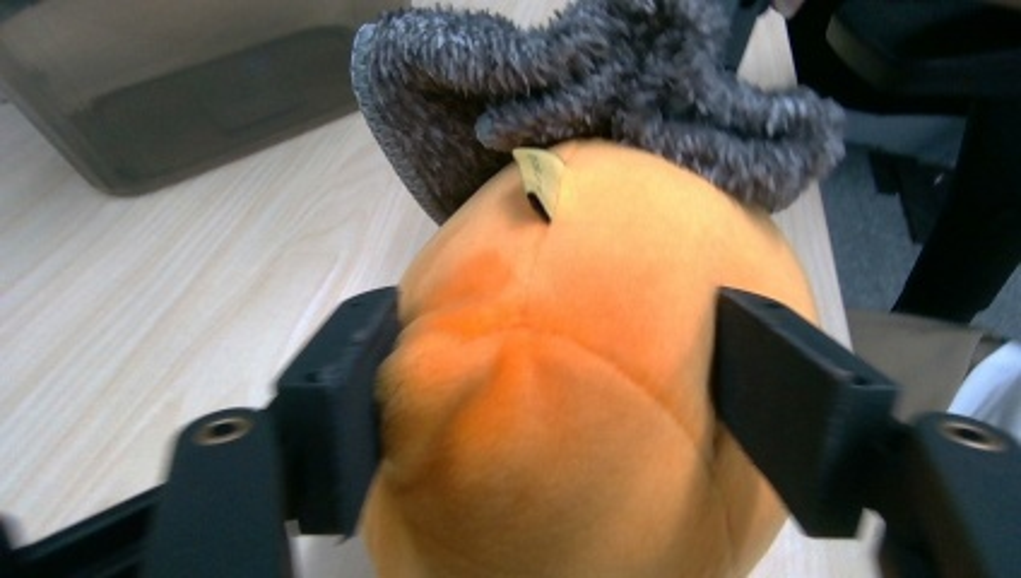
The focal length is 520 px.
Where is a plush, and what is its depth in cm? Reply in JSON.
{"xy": [569, 470], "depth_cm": 7.6}
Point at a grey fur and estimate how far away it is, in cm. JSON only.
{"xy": [477, 87], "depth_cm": 11.9}
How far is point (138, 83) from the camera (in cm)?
23.9
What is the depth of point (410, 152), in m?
0.14
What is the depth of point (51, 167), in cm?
29.1
